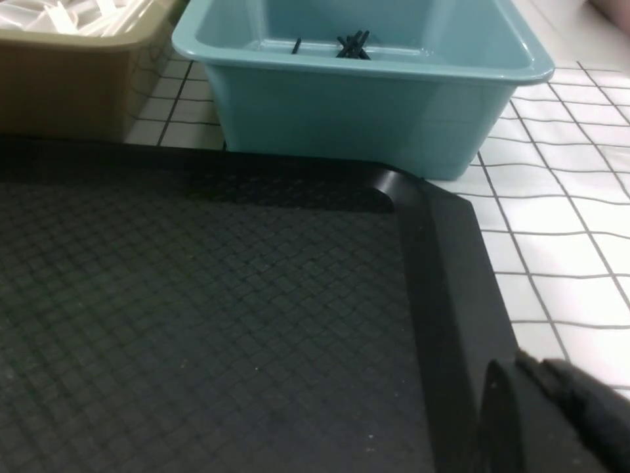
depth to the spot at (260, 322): 30.1 cm
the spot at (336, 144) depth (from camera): 40.9 cm
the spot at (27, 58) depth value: 36.5 cm
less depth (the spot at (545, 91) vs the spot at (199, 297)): the spot at (199, 297)
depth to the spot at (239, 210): 37.8 cm
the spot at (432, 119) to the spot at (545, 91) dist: 23.2 cm
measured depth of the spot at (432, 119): 38.0 cm
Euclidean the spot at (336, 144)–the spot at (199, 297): 15.5 cm
